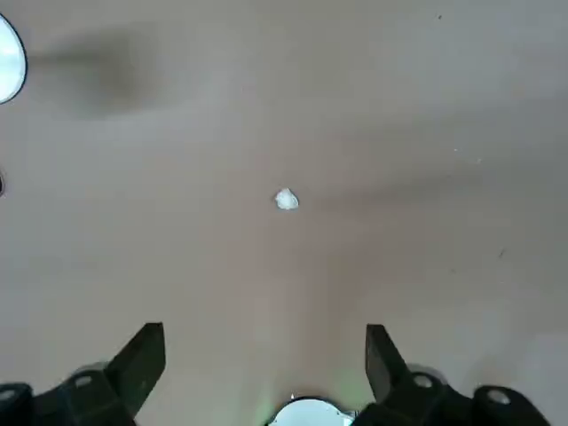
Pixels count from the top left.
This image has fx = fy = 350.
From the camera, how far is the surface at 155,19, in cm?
about 48.6 centimetres
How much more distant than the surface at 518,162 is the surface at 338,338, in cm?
about 9.9 centimetres
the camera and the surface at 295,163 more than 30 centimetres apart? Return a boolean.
true
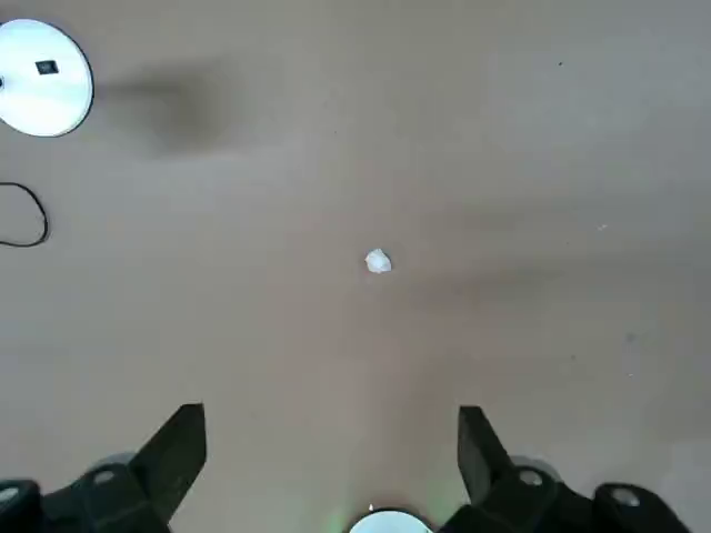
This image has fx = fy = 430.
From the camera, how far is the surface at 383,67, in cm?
about 54.6 centimetres
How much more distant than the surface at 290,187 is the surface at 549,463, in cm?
about 8.9 centimetres
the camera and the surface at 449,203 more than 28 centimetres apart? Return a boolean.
true
